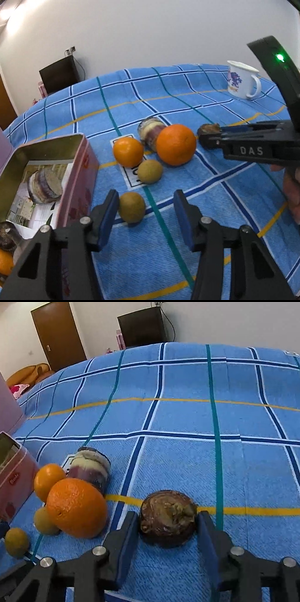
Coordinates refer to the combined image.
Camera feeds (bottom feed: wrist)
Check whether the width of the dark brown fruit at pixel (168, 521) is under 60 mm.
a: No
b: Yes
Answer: b
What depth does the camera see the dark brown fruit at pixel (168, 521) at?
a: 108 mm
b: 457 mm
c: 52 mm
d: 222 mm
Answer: a
